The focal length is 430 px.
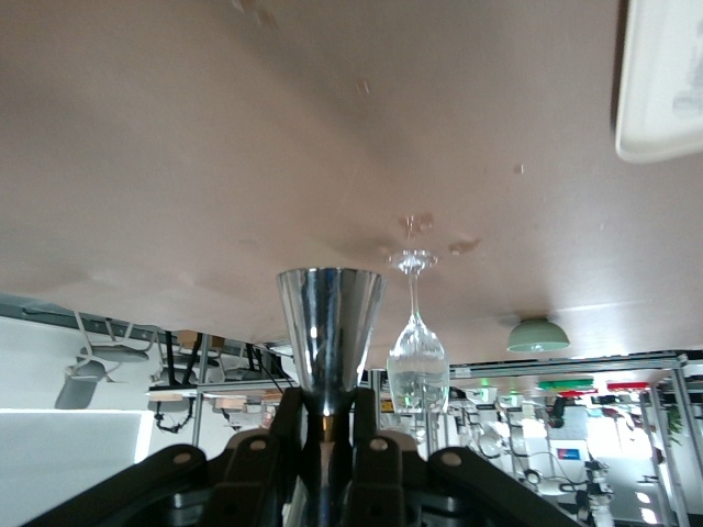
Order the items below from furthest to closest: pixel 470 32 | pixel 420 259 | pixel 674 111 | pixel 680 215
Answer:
pixel 420 259 → pixel 680 215 → pixel 674 111 → pixel 470 32

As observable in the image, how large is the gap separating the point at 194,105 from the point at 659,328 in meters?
1.183

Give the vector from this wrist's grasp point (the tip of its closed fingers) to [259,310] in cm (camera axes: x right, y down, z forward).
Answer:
(-17.4, 1.9, 66.2)

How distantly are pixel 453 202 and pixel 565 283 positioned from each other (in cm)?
37.0

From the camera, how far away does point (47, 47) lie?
0.795ft

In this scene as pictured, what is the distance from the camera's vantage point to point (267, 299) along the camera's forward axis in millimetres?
756

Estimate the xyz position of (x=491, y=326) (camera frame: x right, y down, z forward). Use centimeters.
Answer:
(32.1, 13.8, 100.0)

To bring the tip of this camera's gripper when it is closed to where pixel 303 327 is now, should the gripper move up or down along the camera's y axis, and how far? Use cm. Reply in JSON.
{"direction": "up", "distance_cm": 4.2}

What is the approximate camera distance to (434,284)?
2.252 feet

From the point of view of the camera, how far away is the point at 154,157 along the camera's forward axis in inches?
13.54

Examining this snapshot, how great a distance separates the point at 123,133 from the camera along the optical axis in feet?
1.032

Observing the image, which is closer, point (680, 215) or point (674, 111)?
point (674, 111)

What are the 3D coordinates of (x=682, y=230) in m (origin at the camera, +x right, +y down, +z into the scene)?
(0.379, -0.044, 0.488)

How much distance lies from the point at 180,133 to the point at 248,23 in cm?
11.8

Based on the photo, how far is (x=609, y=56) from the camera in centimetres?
25.1

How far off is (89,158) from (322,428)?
0.323 metres

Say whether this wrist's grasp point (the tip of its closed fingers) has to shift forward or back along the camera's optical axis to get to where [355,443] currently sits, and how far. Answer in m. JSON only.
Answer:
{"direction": "back", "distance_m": 0.040}

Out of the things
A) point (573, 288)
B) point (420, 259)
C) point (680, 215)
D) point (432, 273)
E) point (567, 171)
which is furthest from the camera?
point (573, 288)

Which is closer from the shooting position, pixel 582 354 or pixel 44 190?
pixel 44 190

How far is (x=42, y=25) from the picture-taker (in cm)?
22.9

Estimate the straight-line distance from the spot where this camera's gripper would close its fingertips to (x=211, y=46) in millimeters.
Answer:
217

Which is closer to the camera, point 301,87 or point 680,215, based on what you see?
point 301,87

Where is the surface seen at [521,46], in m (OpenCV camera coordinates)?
(0.096, -0.128, 0.244)

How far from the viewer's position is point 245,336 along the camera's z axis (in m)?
1.092

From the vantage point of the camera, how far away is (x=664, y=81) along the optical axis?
0.269 metres

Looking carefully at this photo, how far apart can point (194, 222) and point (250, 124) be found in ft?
0.610

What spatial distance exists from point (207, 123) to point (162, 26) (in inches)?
3.19
